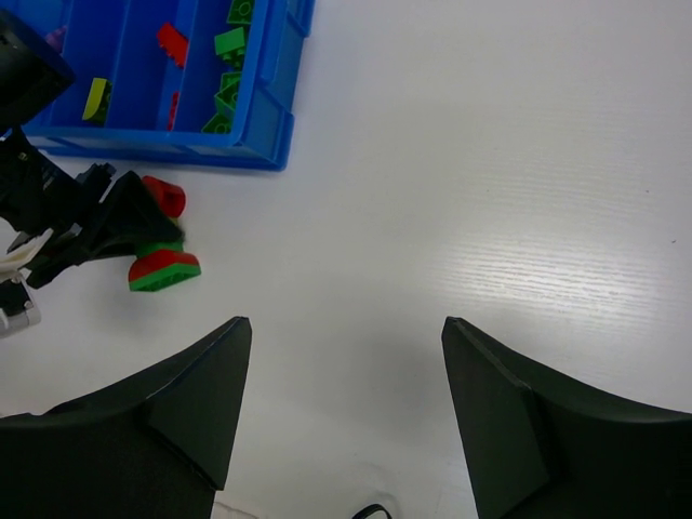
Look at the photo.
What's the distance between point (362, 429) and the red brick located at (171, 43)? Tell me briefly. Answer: Roughly 41.1 cm.
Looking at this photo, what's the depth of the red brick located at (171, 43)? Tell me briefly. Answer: The red brick located at (171, 43) sits about 42.0 cm away.
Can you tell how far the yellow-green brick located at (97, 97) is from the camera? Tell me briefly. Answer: 44.8 cm, roughly.
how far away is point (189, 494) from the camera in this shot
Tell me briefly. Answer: The depth is 9.3 cm.
